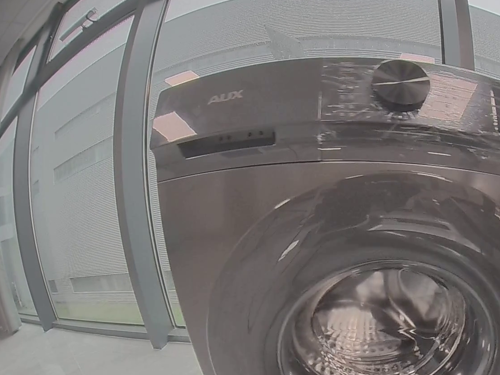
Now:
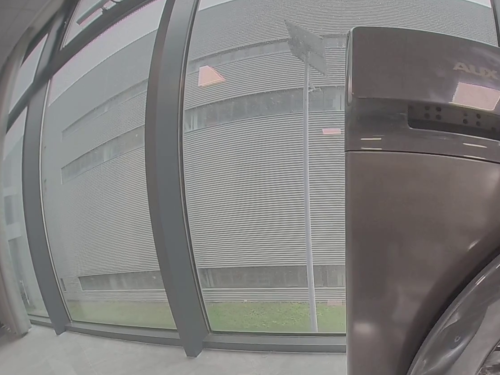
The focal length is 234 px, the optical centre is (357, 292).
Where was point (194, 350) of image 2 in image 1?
[159, 343]
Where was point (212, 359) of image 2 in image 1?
[175, 350]
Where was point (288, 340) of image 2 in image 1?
hidden
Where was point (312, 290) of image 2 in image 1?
hidden
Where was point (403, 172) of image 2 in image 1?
[185, 191]
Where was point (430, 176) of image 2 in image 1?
[200, 190]
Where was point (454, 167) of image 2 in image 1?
[214, 179]
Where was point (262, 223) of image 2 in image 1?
hidden
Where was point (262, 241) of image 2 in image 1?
hidden
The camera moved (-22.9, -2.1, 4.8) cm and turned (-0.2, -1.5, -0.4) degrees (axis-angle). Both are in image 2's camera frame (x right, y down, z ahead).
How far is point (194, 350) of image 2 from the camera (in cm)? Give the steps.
Same point in image 1: (159, 343)
Lens distortion: too large to triangulate
Depth ≈ 96.7 cm
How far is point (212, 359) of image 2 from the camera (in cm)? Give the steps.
Same point in image 1: (175, 350)
Lens distortion: too large to triangulate
Depth ≈ 96.6 cm
